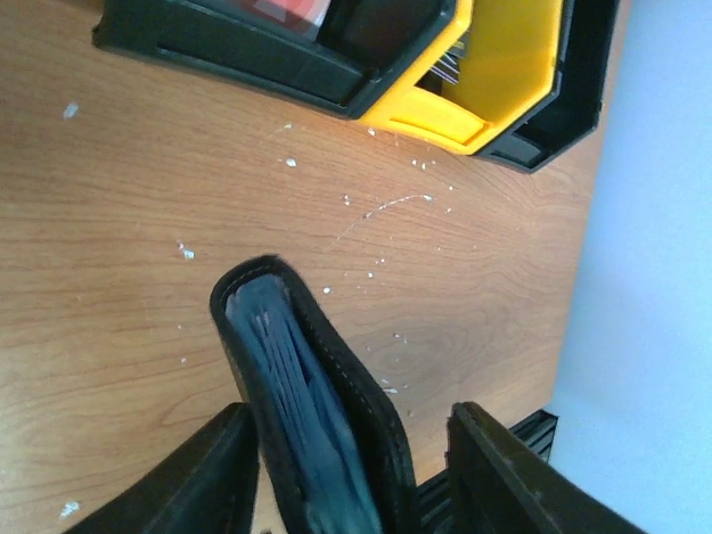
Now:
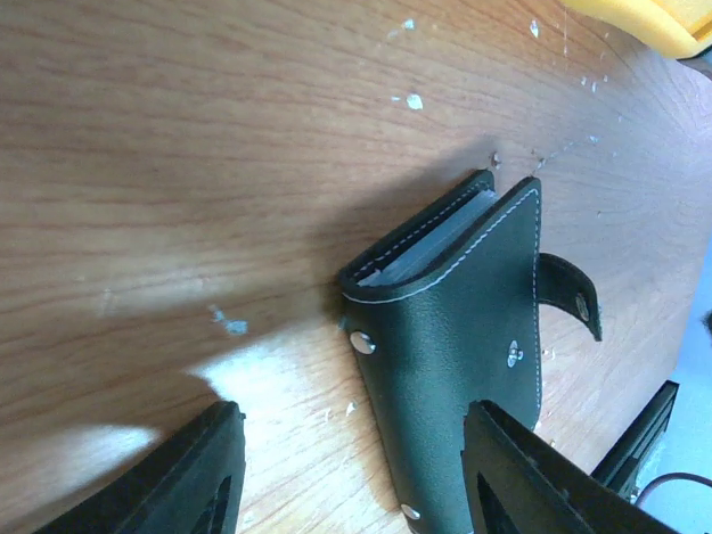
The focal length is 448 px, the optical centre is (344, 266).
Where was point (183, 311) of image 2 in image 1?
[166, 240]
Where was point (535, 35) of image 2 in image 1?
[372, 134]
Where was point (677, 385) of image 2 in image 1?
[556, 417]
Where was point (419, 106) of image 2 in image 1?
[294, 165]
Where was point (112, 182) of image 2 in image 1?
[146, 180]
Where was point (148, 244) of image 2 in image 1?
[156, 207]
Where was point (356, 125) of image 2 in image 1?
[257, 170]
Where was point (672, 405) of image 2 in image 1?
[552, 435]
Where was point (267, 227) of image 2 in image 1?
[208, 210]
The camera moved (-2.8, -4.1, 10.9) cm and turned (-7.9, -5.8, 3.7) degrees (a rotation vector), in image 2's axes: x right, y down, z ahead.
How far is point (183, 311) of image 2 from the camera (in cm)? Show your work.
Match in image 1: (166, 240)
Lens distortion: small
Corrected for the turn = (166, 240) rotated by (7.9, 5.8, -3.7) degrees = (211, 189)
Shift in y = 189 − 311 = -122 px
Pixels from centre = 189 − 266 = -77 px
Depth = (focal length × move down − pixels from centre × move ahead) / shift = (448 × (-4.1) − (-77) × 10.9) / (-122) = (-1836.8 − (-839.3)) / (-122) = -997.5 / (-122) = 8.2 cm
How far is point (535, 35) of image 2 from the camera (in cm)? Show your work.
Match in image 1: (372, 134)
Lens distortion: small
Corrected for the turn = (372, 134) rotated by (7.9, 5.8, -3.7) degrees = (409, 58)
Shift in x = 409 − 535 = -126 px
Pixels from centre = 409 − 344 = 65 px
Depth = (focal length × move right − pixels from centre × move ahead) / shift = (448 × (-2.8) − 65 × 10.9) / (-126) = (-1254.4 − 708.5) / (-126) = -1962.9 / (-126) = 15.6 cm
